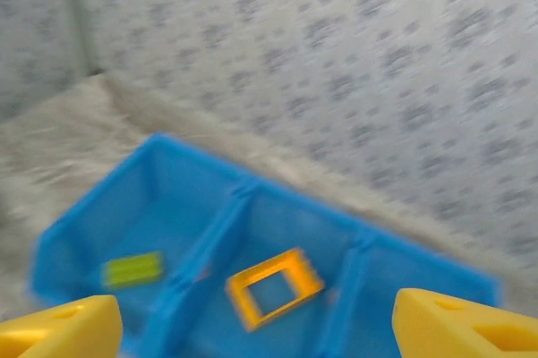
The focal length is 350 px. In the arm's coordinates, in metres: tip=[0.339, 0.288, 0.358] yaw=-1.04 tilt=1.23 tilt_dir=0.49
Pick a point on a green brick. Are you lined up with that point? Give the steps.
Green brick: pixel (132, 270)
Where the gripper would land, going straight down: below the picture
Error right in the picture ~ -0.119 m
Error up in the picture ~ 0.185 m
Picture right, in the arm's axes = (cos(yaw), sin(yaw)) = (cos(-1.04), sin(-1.04)) = (0.506, -0.862)
Picture up, in the arm's axes = (-sin(yaw), cos(yaw)) = (0.862, 0.506)
Move = error right * picture right + error up * picture up = -0.119 * (0.506, -0.862) + 0.185 * (0.862, 0.506) = (0.099, 0.196) m
New position = tip + move = (0.339, 0.288) + (0.099, 0.196) = (0.438, 0.484) m
Length of the move = sqrt(0.099**2 + 0.196**2) = 0.220 m
Lined up (within 0.02 m)? 0.220 >= 0.02, so no
